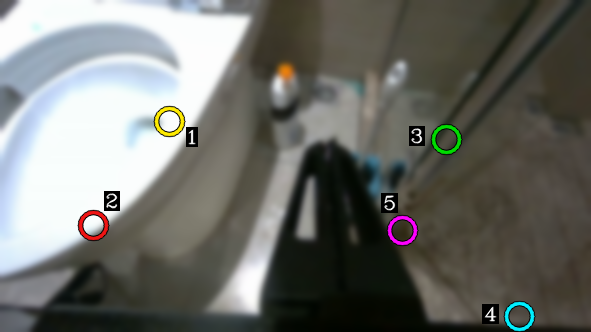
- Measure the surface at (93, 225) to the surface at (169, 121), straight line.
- 16 cm
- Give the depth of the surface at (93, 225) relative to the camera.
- 32 cm
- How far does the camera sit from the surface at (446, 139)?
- 34 cm
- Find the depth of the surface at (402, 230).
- 73 cm
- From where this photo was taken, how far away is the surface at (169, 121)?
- 40 cm
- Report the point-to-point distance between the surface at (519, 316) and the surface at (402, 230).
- 30 cm
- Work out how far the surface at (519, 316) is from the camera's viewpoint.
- 63 cm
